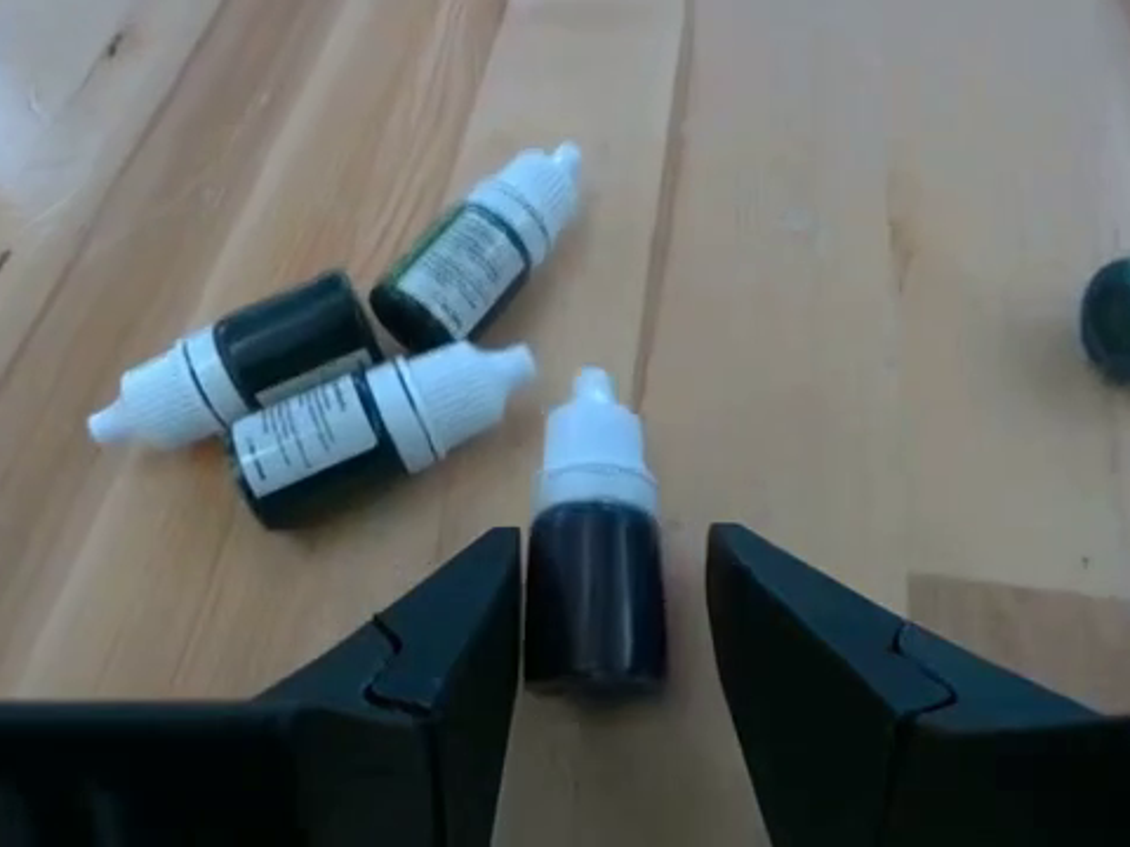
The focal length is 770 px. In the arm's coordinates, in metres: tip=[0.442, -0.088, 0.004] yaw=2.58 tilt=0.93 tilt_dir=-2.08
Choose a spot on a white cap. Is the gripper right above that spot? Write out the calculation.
White cap: pixel (594, 469)
Going straight down, the gripper lands at: (619, 564)
Gap right in the image ≈ -0.003 m
Gap up in the image ≈ 0.010 m
Image right, in the arm's axes = (cos(yaw), sin(yaw)) = (cos(2.58), sin(2.58)) = (-0.846, 0.533)
Image up, in the arm's axes = (-sin(yaw), cos(yaw)) = (-0.533, -0.846)
Move = gap right * image right + gap up * image up = -0.003 * (-0.846, 0.533) + 0.010 * (-0.533, -0.846) = (-0.003, -0.010) m
Target = tip + move = (0.442, -0.088) + (-0.003, -0.010) = (0.439, -0.098) m
Length of the move = sqrt((-0.003)^2 + (-0.010)^2) = 0.010 m
Lined up (within 0.02 m)? 0.010 < 0.02, so yes
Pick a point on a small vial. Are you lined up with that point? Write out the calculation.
Small vial: pixel (446, 290)
Going straight down, the gripper lands at: (619, 564)
Gap right in the image ≈ -0.025 m
Gap up in the image ≈ 0.042 m
Image right, in the arm's axes = (cos(yaw), sin(yaw)) = (cos(2.58), sin(2.58)) = (-0.846, 0.533)
Image up, in the arm's axes = (-sin(yaw), cos(yaw)) = (-0.533, -0.846)
Move = gap right * image right + gap up * image up = -0.025 * (-0.846, 0.533) + 0.042 * (-0.533, -0.846) = (-0.001, -0.049) m
Target = tip + move = (0.442, -0.088) + (-0.001, -0.049) = (0.441, -0.137) m
Length of the move = sqrt((-0.001)^2 + (-0.049)^2) = 0.049 m
Lined up (within 0.02 m)? 0.049 >= 0.02, so no
